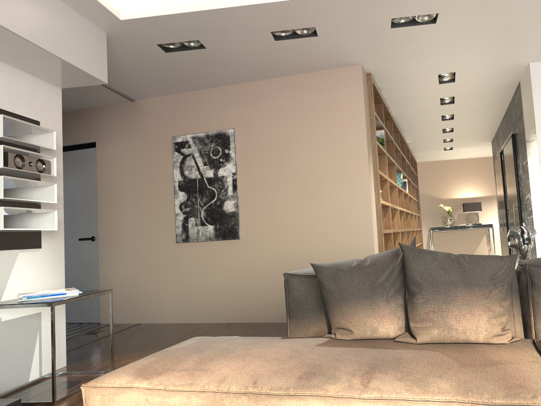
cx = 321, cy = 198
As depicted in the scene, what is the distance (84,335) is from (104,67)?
266cm

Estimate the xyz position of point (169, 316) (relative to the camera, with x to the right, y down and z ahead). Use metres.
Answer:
(-1.64, 1.28, 5.01)

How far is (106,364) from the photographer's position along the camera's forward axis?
340 cm

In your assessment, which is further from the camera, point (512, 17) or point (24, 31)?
point (512, 17)

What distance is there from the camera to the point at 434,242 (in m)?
11.3

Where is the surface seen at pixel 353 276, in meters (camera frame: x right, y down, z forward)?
(0.13, 0.33, 1.93)

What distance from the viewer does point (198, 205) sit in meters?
4.96

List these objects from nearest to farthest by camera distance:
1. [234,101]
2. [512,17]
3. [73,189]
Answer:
[512,17], [234,101], [73,189]

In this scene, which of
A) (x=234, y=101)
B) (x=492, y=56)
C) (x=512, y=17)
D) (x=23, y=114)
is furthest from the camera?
(x=234, y=101)

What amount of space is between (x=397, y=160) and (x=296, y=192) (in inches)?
127

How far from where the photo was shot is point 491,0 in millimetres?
3437

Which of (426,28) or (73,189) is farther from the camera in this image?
(73,189)

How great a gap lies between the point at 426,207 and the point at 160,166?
7.64m

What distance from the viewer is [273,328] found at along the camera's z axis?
172 inches

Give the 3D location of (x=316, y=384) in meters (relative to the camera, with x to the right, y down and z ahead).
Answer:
(-0.02, 0.57, 1.42)

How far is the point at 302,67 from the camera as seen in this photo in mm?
4589

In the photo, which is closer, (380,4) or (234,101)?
(380,4)

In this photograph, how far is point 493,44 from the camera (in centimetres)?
429

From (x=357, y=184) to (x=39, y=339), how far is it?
9.41ft

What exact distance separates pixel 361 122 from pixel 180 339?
2.62 m

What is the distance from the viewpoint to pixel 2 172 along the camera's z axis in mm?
2840

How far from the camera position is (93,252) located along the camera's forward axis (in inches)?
212

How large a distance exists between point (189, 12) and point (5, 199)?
5.70 ft
